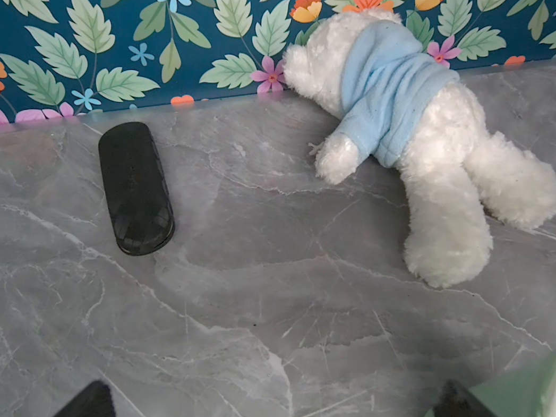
Given the black oblong case at [129, 158], is the white plush bear left or right of it in the image?
right
Direction check: does moving the black oblong case at [129, 158] to the blue shirt at [391, 80] mean going left or right in the image?
right
